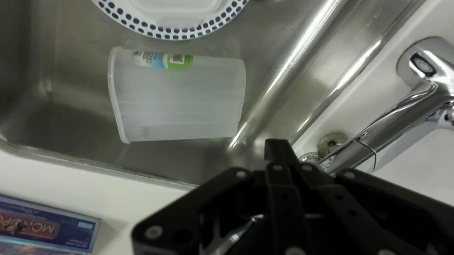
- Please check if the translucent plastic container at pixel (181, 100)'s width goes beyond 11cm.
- Yep.
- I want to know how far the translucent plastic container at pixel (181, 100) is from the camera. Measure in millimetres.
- The camera is 417mm from the translucent plastic container at pixel (181, 100).
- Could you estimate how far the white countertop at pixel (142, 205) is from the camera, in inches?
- I'd estimate 20in.
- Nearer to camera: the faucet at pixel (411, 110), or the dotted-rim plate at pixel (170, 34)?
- The faucet.
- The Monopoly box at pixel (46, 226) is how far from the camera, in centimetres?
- Depth: 46cm.
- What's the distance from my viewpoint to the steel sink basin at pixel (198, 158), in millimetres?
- I'd estimate 540mm.
